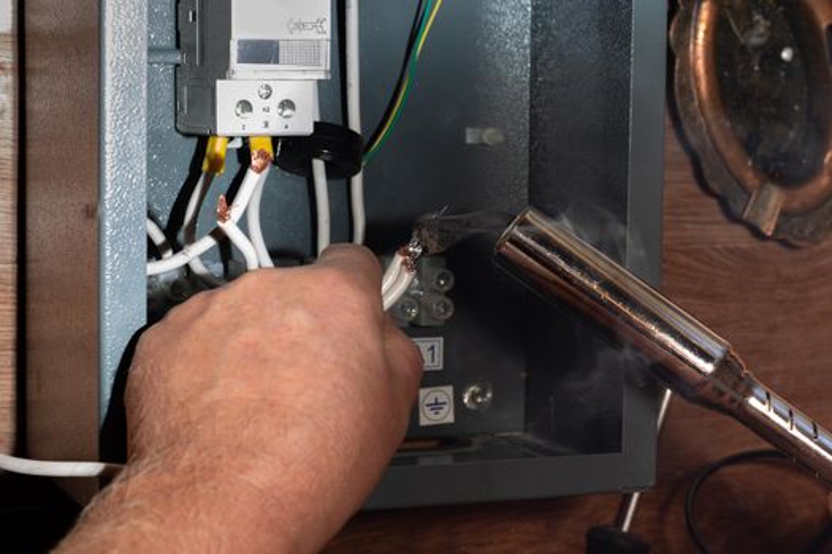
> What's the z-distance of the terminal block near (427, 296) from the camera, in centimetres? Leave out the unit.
64.5
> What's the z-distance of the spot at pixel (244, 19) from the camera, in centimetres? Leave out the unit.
57.5
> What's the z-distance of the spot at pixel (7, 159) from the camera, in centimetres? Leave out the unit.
64.9
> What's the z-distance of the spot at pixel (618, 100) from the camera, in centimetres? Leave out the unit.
62.0
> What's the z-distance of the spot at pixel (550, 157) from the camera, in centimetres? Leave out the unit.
65.9
